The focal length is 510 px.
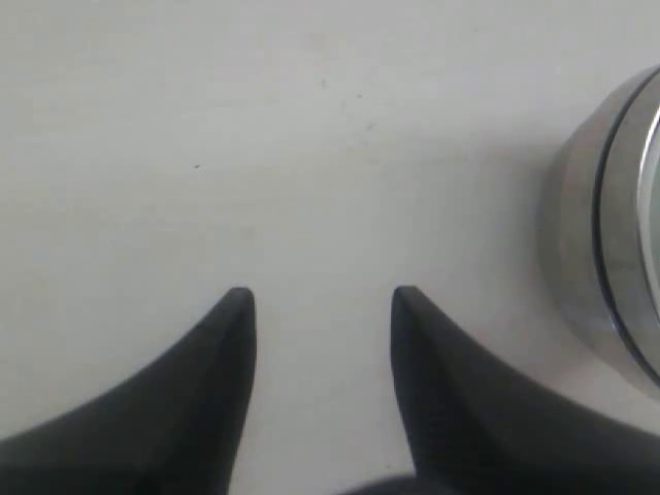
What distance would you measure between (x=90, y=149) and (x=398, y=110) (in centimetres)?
13.5

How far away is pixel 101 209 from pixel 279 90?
3.58 inches

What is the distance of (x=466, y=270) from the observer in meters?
0.23

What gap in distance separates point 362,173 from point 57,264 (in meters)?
0.13

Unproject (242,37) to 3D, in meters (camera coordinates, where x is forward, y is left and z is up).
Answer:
(0.228, 0.038, 0.083)

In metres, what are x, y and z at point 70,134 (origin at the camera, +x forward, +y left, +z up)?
(0.208, 0.104, 0.036)

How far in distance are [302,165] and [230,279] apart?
0.06 metres

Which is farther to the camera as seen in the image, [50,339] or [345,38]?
[345,38]

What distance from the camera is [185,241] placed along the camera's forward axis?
211 millimetres

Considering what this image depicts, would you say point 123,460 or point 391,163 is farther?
point 391,163

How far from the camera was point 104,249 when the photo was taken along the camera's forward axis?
0.671 feet

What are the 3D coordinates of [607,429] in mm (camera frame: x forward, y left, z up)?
(69, -38, -28)

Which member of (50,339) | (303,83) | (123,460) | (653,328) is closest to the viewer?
(123,460)

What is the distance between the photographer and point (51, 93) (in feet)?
0.68

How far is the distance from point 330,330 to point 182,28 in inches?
5.75

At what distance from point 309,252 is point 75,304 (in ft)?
0.31

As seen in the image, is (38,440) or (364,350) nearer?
(38,440)

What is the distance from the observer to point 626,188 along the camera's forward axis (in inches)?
5.89

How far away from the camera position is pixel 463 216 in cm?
23.8

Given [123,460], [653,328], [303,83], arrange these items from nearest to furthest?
[123,460], [653,328], [303,83]

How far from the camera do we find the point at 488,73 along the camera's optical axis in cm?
25.0

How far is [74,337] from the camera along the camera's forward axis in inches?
7.79

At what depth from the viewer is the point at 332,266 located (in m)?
0.22
